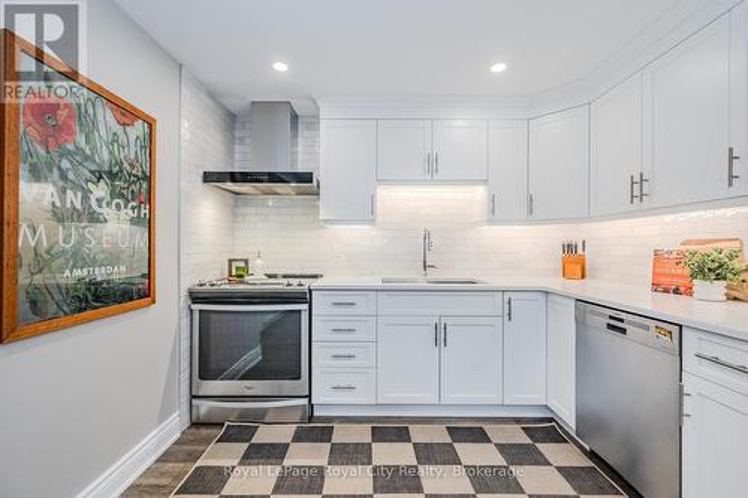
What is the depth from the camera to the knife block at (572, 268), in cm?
317.6
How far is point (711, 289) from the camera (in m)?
2.01
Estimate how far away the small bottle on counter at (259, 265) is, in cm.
341.2
